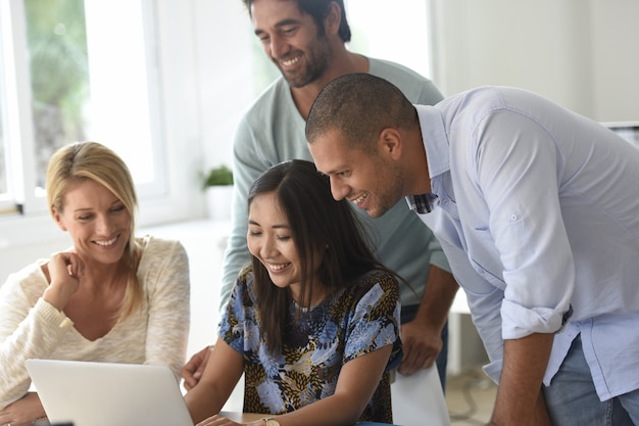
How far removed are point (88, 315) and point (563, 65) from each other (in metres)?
2.77

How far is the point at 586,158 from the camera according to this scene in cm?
144

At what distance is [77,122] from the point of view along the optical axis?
12.0ft

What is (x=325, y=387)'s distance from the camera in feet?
5.97

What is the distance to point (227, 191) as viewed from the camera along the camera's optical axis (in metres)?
4.05

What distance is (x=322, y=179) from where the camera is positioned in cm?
195

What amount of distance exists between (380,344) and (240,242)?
1.94 feet

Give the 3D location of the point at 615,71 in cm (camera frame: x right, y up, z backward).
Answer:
(137, 66, -396)

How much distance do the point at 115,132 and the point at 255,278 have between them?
213 centimetres

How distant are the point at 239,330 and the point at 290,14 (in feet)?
2.52

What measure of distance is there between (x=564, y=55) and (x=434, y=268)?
7.58ft

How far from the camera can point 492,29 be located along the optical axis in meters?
4.28

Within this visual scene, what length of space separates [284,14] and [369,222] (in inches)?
21.6

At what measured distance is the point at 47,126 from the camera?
11.4 ft

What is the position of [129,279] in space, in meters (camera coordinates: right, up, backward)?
(-0.49, -0.17, -2.22)

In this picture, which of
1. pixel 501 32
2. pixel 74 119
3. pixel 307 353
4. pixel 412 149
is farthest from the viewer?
pixel 501 32

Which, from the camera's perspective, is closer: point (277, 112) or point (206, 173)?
point (277, 112)

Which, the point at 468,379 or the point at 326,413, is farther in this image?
the point at 468,379

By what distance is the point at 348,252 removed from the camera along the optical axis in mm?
1924

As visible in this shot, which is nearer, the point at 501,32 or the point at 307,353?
the point at 307,353

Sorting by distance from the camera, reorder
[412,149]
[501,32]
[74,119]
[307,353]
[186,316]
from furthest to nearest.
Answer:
[501,32], [74,119], [186,316], [307,353], [412,149]

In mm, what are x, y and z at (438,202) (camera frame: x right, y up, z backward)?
(224, 19, -1612)

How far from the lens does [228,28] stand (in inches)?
165
